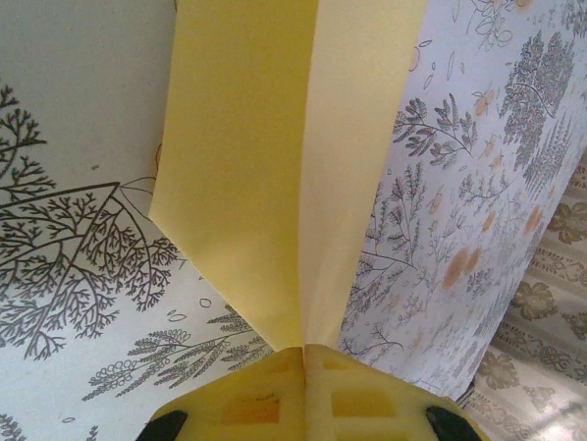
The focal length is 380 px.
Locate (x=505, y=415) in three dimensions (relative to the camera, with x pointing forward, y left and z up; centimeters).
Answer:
(63.5, -36.0, -33.3)

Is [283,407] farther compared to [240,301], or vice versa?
[240,301]

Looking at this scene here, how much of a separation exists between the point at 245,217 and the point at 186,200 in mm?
16

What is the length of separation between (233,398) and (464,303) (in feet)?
1.20

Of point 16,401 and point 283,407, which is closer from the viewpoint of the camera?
point 283,407

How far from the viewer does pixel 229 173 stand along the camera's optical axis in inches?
3.57

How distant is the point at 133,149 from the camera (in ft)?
0.30

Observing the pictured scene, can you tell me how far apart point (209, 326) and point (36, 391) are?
52 millimetres

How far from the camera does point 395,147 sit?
17.4cm

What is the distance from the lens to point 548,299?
1.962ft

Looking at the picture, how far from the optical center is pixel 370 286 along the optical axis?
0.21 meters

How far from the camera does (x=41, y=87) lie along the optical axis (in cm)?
7.4

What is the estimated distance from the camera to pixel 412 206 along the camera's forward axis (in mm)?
210

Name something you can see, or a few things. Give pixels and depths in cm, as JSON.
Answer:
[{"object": "floral tabletop", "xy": [70, 235], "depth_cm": 8.9}]

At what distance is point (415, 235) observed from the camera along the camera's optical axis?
22.9 centimetres

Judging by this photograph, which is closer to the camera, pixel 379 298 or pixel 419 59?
pixel 419 59

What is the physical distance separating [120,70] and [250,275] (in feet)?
0.18

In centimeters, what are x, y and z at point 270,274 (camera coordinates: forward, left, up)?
(9.6, 0.6, -1.4)
